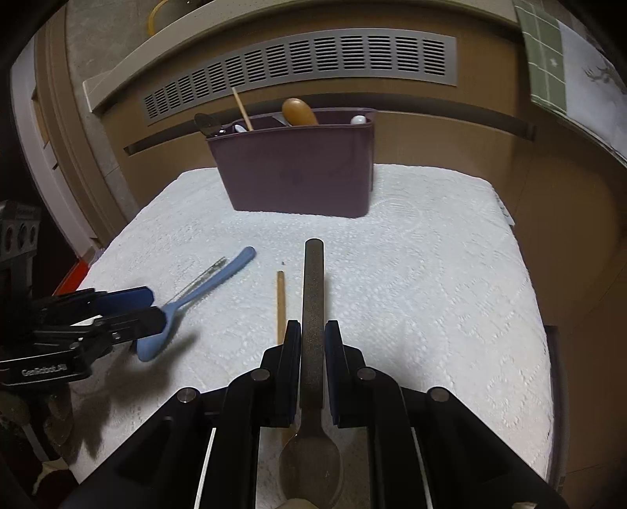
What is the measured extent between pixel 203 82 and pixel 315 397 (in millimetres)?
474

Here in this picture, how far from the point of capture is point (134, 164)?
47.1 cm

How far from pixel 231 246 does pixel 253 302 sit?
8.6cm

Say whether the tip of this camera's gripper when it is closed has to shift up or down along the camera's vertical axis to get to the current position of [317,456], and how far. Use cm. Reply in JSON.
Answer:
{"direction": "down", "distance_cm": 3.8}

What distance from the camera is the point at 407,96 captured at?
262 millimetres

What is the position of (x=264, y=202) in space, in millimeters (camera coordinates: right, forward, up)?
(-58, 280, 77)

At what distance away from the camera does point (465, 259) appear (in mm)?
196

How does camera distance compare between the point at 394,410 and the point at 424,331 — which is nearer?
the point at 394,410

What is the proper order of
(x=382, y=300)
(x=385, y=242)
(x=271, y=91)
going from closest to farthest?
(x=382, y=300)
(x=385, y=242)
(x=271, y=91)

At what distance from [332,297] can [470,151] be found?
319 millimetres

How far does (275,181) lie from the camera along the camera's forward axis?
25.3cm

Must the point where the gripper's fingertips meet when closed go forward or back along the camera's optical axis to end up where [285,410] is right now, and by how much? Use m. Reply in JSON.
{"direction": "back", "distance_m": 0.062}

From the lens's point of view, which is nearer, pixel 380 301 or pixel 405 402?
pixel 405 402

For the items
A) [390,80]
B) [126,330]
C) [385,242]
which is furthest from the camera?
[390,80]

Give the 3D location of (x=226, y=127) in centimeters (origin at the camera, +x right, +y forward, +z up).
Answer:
(-11.0, 25.8, 17.7)

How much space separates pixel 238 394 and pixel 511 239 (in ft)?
0.96

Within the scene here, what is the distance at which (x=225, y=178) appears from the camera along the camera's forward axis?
27.0 cm

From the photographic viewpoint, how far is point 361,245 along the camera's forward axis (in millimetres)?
229

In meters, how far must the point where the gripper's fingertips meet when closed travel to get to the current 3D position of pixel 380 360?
0.06

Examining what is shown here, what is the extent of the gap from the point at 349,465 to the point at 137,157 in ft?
2.33

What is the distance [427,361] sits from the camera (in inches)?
5.62

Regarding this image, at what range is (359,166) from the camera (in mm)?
215

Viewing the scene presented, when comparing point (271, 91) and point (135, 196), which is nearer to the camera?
point (271, 91)

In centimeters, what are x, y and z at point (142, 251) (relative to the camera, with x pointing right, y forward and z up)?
(-23.9, 27.8, 2.1)

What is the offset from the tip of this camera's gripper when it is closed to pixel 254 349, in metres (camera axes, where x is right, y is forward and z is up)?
(-0.044, 0.039, -0.026)

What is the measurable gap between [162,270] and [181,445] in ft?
0.81

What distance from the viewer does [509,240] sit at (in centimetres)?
20.0
